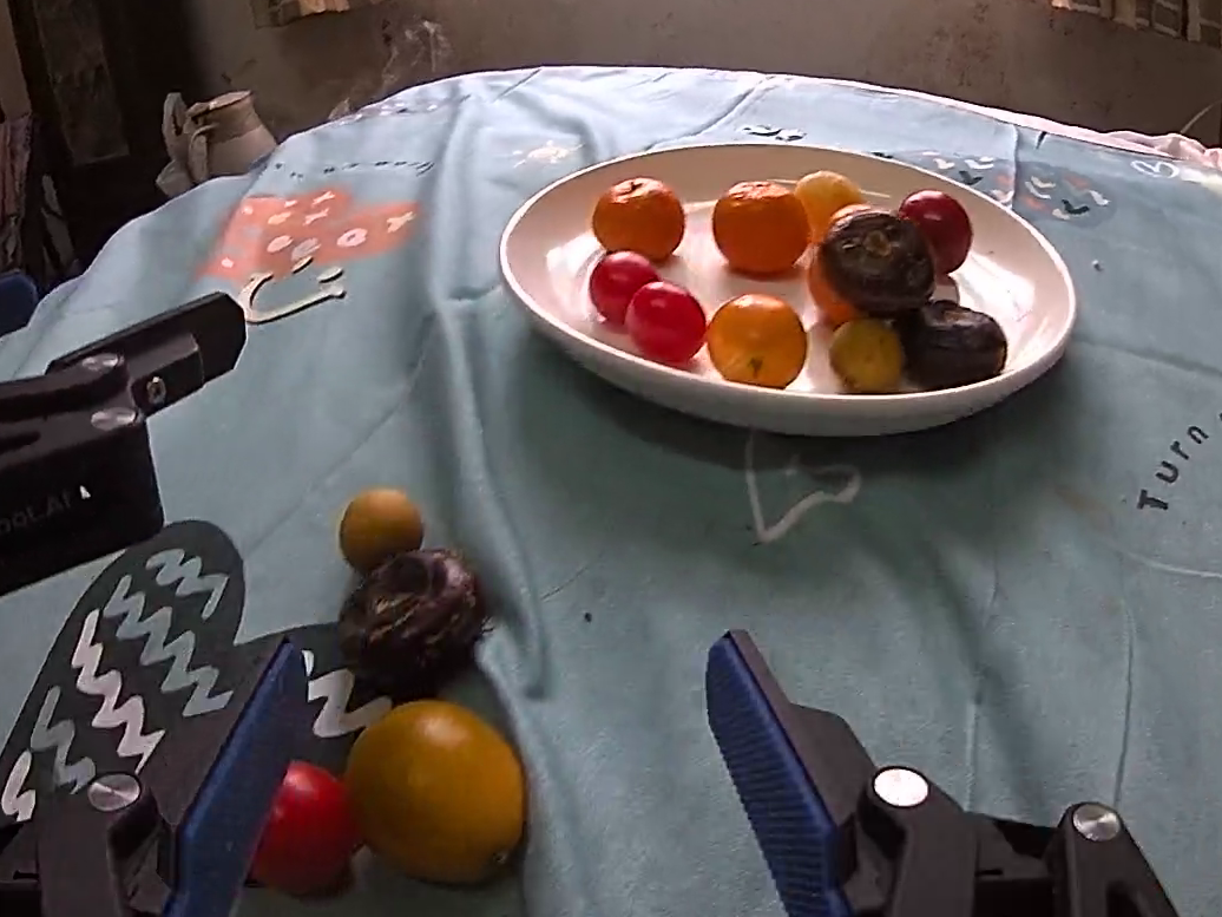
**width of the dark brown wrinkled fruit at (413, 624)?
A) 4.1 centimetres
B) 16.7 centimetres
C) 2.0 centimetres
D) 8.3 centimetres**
A)

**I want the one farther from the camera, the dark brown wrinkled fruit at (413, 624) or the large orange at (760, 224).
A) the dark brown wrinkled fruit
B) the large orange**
B)

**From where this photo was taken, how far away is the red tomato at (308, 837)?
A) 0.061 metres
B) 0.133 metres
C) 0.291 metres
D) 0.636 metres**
B)

